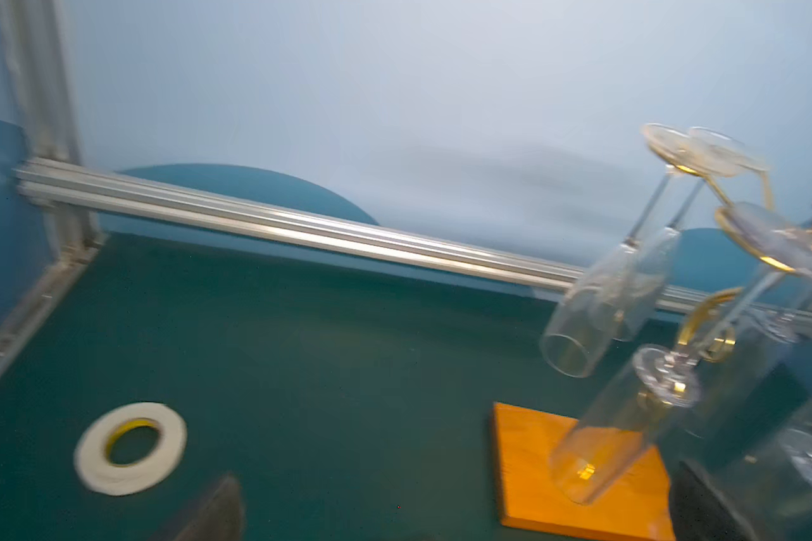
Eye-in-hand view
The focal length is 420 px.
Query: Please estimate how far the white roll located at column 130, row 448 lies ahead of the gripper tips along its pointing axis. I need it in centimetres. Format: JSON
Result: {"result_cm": 17.5}
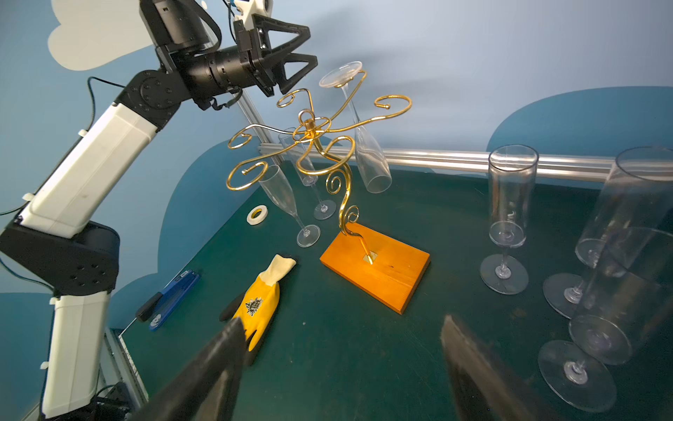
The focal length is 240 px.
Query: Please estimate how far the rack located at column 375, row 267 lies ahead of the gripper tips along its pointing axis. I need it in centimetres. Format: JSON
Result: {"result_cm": 31.3}
